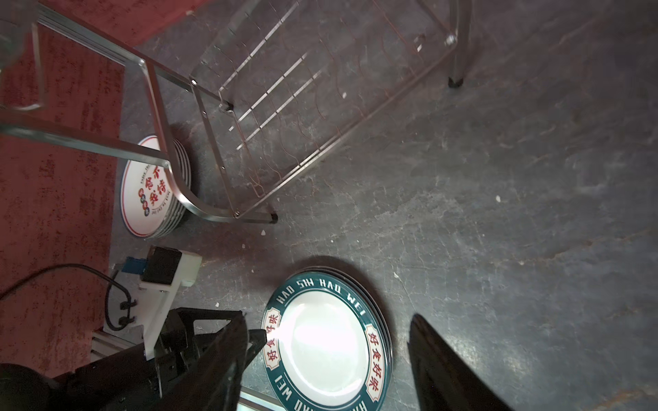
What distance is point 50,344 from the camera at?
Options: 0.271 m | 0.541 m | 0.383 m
0.541 m

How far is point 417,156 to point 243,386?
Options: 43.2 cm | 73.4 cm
43.2 cm

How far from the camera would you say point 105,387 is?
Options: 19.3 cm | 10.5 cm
19.3 cm

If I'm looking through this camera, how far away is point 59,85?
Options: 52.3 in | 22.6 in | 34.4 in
22.6 in

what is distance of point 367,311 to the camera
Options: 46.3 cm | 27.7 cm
27.7 cm

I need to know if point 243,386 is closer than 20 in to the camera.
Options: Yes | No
Yes

